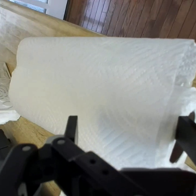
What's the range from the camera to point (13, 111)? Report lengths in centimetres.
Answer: 46.2 cm
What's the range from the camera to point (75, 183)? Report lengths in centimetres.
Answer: 9.8 cm
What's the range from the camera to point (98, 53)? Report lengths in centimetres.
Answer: 20.9 cm
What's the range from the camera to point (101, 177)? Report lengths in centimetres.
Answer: 8.3 cm
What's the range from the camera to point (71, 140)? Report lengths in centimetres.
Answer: 12.4 cm
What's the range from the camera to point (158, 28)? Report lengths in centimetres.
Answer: 133.2 cm
